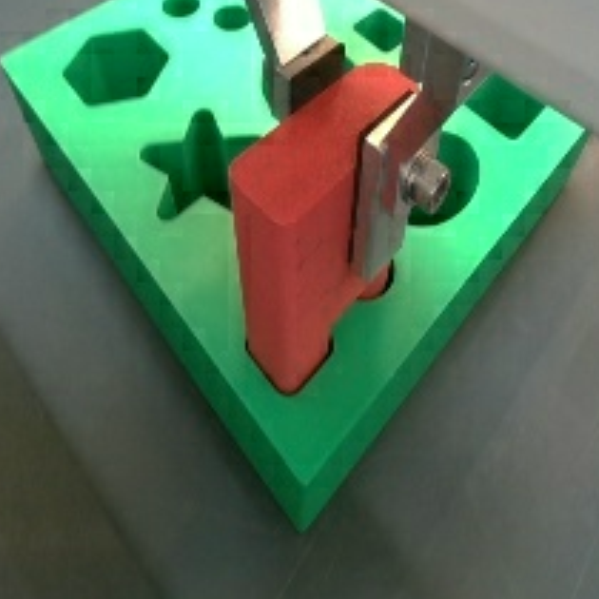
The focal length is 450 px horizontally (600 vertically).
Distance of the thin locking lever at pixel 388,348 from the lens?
I'd need a view that shows the thin locking lever, and this one doesn't.
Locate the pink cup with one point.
I don't see the pink cup anywhere in the frame.
Point to a green block, then give the depth in cm.
326,432, 14.9cm
How far does the spot at pixel 92,61 lie from the point of view of this shot?
It's about 25.5cm away.
